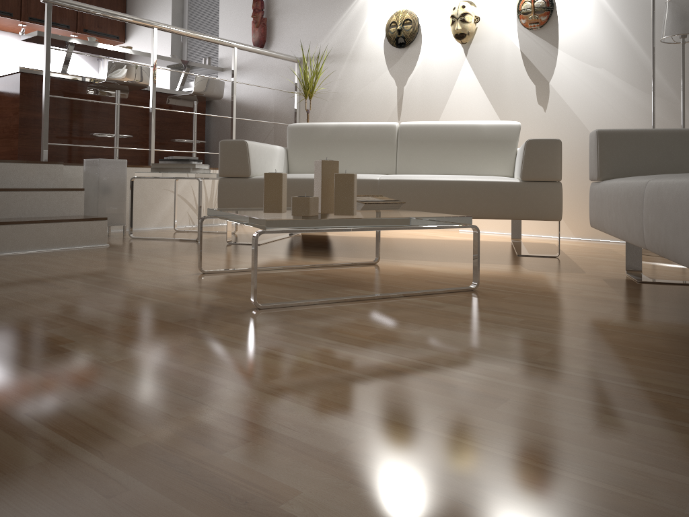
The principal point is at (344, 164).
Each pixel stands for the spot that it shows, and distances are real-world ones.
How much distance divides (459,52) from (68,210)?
9.44ft

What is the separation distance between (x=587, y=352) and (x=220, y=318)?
2.91 ft

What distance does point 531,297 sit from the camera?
1869mm

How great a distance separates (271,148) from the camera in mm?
3507

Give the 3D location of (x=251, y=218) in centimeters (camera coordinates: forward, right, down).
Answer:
(178, -28, 16)

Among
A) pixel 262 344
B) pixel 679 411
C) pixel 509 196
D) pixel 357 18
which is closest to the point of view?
pixel 679 411

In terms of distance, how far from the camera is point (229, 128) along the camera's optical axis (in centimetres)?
605

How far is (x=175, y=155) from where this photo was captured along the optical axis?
588cm

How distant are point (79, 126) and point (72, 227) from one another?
7.85ft

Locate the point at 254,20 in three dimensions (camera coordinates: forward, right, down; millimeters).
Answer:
(5679, -872, -1384)

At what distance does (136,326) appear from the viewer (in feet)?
4.73

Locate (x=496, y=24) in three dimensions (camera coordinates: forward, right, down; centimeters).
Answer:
(425, 109, -101)

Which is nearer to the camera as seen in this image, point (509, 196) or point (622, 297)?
point (622, 297)

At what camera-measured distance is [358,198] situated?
228cm

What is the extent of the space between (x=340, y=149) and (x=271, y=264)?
4.23 ft

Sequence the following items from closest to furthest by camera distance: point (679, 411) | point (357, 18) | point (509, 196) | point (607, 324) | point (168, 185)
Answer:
point (679, 411), point (607, 324), point (509, 196), point (168, 185), point (357, 18)

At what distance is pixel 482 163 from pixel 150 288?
7.02ft

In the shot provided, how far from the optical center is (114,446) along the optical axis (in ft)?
2.61

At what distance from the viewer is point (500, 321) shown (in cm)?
154

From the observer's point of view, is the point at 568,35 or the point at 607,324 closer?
the point at 607,324

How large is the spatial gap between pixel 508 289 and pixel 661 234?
2.25ft

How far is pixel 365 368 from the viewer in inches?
44.9

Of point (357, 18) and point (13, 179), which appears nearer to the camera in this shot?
point (13, 179)
